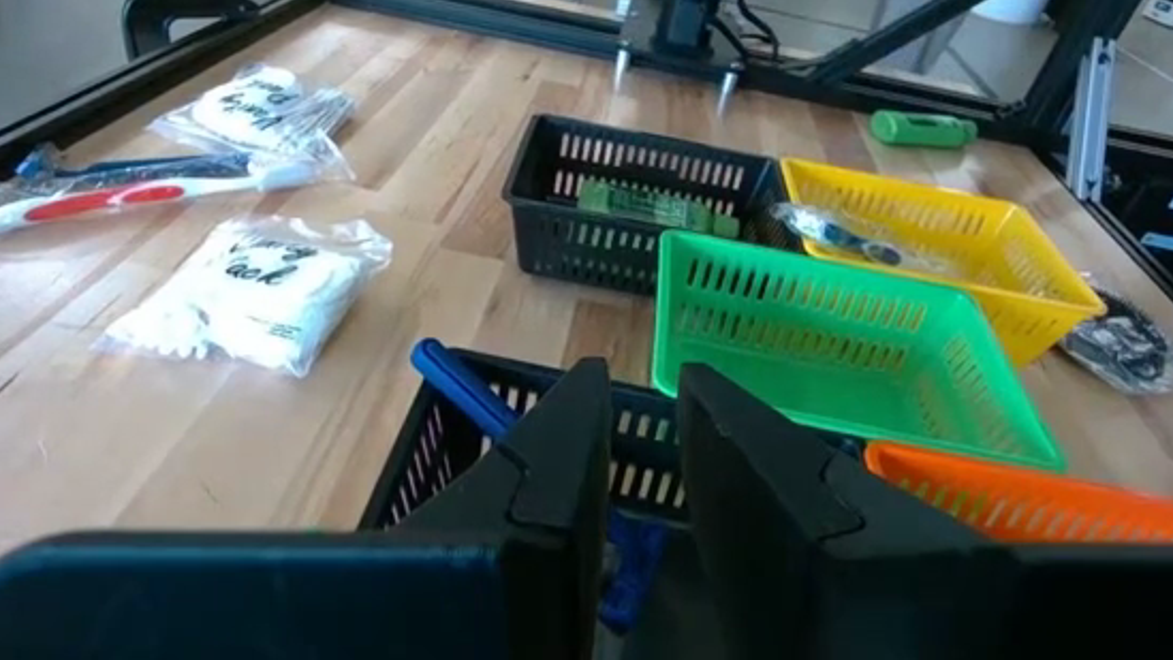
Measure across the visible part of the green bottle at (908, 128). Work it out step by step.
Actual span ~ 10.0 cm
Opposite edges: (870, 126), (976, 134)
Span in the image = sqrt((976 - 870)**2 + (134 - 126)**2) = 106 px
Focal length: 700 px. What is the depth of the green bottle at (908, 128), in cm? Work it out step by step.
Distance from the camera = focal length * actual span / span in the image = 700 * 10.0 / 106 = 66.0 cm
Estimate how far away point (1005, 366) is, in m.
0.284
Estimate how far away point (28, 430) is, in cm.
25.6
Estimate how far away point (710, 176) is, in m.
0.428
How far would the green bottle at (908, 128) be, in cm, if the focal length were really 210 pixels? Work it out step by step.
Distance from the camera = focal length * actual span / span in the image = 210 * 10.0 / 106 = 19.8 cm
